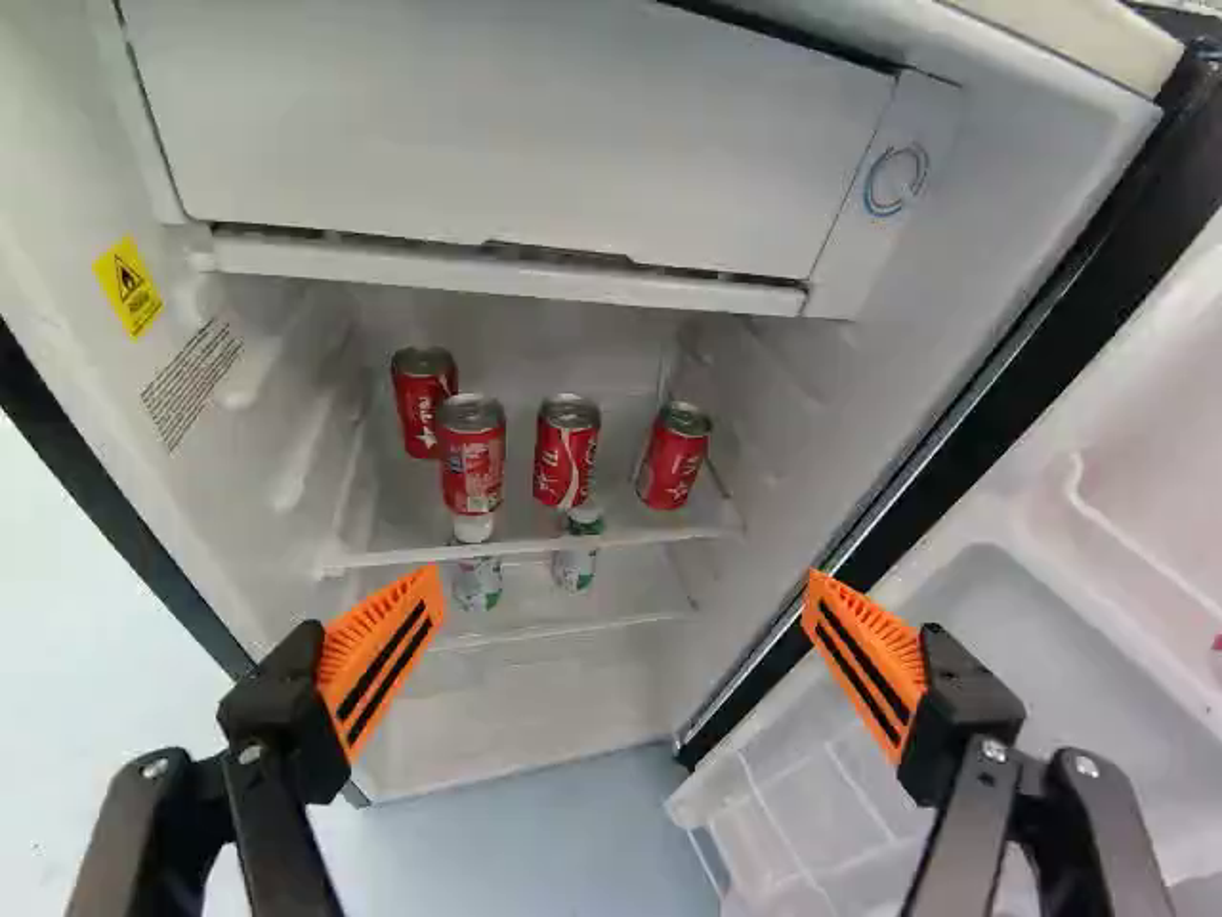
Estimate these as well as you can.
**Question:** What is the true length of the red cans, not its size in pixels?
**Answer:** 11.0cm.

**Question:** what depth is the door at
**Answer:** 19.3cm.

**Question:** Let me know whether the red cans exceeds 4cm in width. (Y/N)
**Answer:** Y.

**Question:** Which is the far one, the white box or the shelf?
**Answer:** The shelf.

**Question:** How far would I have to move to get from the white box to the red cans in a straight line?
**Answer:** 25.1cm.

